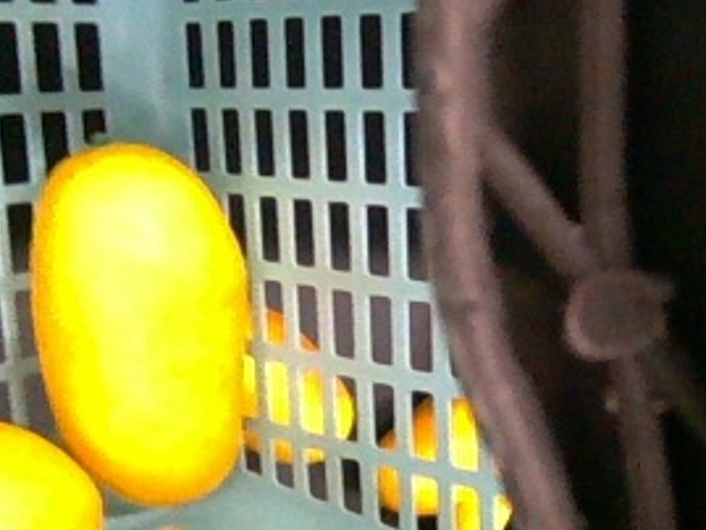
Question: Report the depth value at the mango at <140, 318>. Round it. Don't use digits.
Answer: Twenty-nine centimetres

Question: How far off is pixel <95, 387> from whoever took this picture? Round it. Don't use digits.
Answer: Twenty-nine centimetres

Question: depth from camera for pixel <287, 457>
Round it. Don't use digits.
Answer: Thirty-three centimetres

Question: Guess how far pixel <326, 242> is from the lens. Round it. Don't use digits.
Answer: Thirty centimetres

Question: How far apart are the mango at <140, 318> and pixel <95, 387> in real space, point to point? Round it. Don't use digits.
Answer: Two centimetres

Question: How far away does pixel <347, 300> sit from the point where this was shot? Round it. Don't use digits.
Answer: Thirty-one centimetres

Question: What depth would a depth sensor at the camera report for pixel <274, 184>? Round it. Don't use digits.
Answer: Thirty-one centimetres

